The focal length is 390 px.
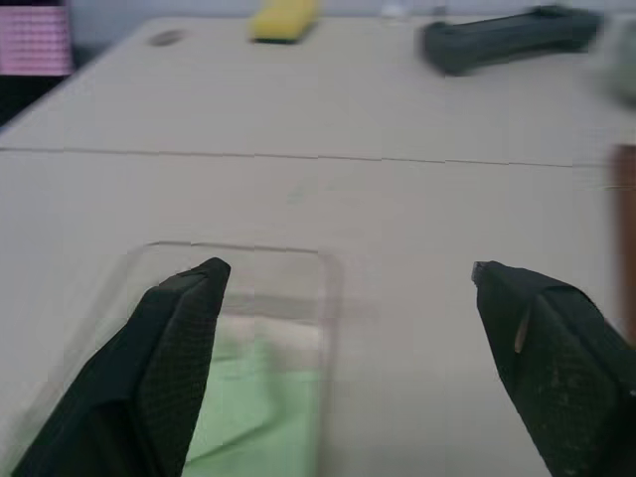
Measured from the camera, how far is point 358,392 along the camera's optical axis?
7.19 inches

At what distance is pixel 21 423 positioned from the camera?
0.580 feet

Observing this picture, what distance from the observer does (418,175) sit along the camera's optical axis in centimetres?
30.5

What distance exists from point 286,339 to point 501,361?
0.433 ft

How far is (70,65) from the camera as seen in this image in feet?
2.170

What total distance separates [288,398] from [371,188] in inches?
6.71

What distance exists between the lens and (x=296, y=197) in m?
0.293

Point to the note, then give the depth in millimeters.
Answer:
(253, 411), 177 millimeters

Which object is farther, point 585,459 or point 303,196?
point 303,196

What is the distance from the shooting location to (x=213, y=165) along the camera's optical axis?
12.96 inches

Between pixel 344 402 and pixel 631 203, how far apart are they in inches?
8.60

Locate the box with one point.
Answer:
(328, 288)

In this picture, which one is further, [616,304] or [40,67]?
[40,67]

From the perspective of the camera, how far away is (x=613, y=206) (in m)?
0.252

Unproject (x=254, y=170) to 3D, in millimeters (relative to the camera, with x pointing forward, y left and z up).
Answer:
(321, 52, 59)

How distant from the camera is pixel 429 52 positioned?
435mm

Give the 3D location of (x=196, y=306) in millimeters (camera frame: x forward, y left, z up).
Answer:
(79, 25, -13)

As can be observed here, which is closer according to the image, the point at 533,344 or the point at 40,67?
the point at 533,344

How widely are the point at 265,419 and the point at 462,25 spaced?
1.487 ft
